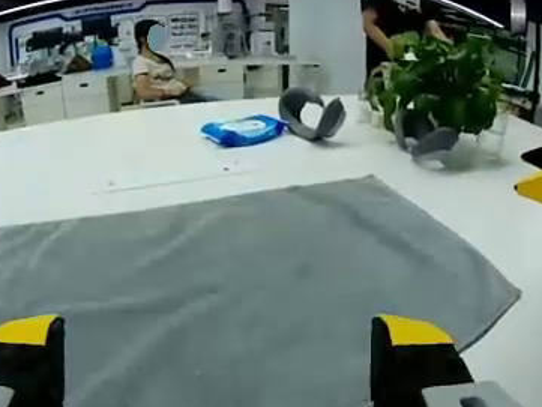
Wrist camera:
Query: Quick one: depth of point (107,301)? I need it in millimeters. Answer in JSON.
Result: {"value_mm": 267}
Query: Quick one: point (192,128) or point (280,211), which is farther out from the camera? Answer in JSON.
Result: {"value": "point (192,128)"}
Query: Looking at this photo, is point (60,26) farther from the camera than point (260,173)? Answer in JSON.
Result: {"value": true}
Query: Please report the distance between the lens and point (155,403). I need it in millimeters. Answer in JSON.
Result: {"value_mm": 185}
